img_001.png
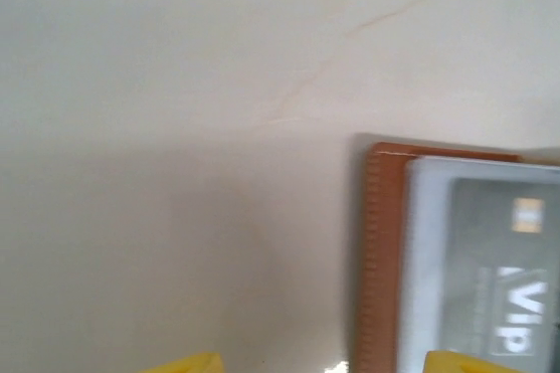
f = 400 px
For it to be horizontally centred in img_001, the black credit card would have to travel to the left.
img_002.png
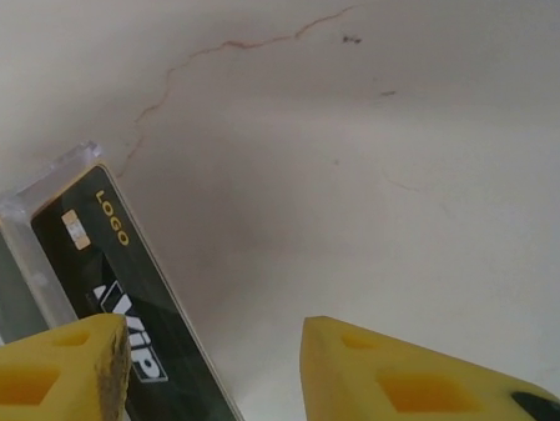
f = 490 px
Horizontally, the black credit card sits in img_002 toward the left.
